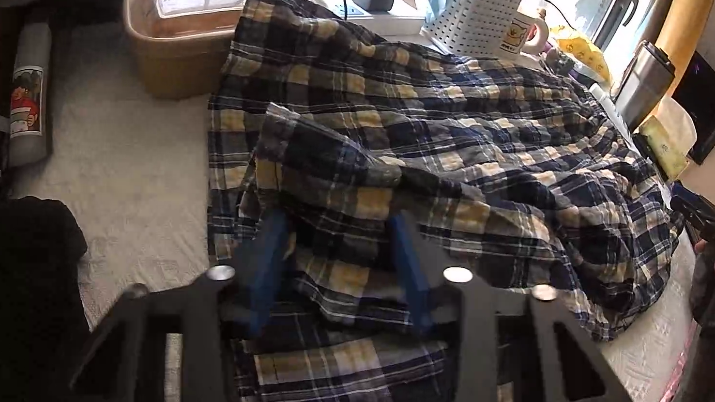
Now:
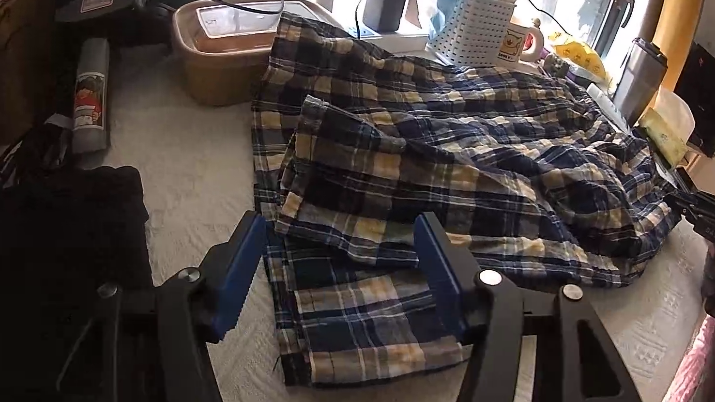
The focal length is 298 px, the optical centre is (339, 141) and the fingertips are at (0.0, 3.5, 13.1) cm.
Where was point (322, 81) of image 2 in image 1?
[298, 71]
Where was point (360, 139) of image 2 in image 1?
[341, 171]
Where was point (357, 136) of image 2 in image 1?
[336, 166]
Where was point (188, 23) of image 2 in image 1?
[142, 0]
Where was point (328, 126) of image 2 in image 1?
[298, 150]
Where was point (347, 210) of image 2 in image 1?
[322, 254]
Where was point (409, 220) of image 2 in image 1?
[397, 267]
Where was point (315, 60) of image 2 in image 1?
[290, 46]
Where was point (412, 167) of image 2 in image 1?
[406, 202]
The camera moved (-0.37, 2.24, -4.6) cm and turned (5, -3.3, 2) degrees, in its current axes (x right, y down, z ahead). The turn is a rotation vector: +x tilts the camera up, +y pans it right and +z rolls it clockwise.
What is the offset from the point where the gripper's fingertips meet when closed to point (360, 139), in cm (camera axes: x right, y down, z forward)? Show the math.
Same point in image 1: (341, 171)
Lens distortion: small
With the camera's turn undone = (341, 171) rotated by (-5, 3.3, -2) degrees = (360, 197)
Disparity in y = 197 - 139 = 58 px
Pixels from centre = 197 - 141 = 56 px
Depth = (focal length * move down - pixels from centre * move ahead) / disparity = (298 * 2.24 - 56 * (-4.6)) / 58 = (667.52 - (-257.6)) / 58 = 925.12 / 58 = 16.0 cm
Right of the camera = (x - centre x) * depth / focal length = (360 - 339) * 16.0 / 298 = 1.1 cm
Down from the camera = (y - centre y) * depth / focal length = (139 - 141) * 16.0 / 298 = -0.1 cm
From the fingertips = (right, down, depth) - fingertips = (1.1, -0.1, 16.0) - (0.0, 3.5, 13.1) = (1.1, -3.6, 2.9) cm
Is that point where the fingertips would close? no
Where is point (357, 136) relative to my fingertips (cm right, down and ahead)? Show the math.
Same point in image 1: (336, 166)
Lens distortion: small
With the camera's turn undone = (336, 166) rotated by (-5, 3.3, -2) degrees = (355, 192)
Disparity in y = 192 - 136 = 56 px
Pixels from centre = 192 - 141 = 51 px
Depth = (focal length * move down - pixels from centre * move ahead) / disparity = (298 * 2.24 - 51 * (-4.6)) / 56 = (667.52 - (-234.6)) / 56 = 902.12 / 56 = 16.1 cm
Right of the camera = (x - centre x) * depth / focal length = (357 - 339) * 16.1 / 298 = 1.0 cm
Down from the camera = (y - centre y) * depth / focal length = (136 - 141) * 16.1 / 298 = -0.3 cm
From the fingertips = (right, down, depth) - fingertips = (1.0, -0.3, 16.1) - (0.0, 3.5, 13.1) = (1.0, -3.8, 3.0) cm
Is that point where the fingertips would close? no
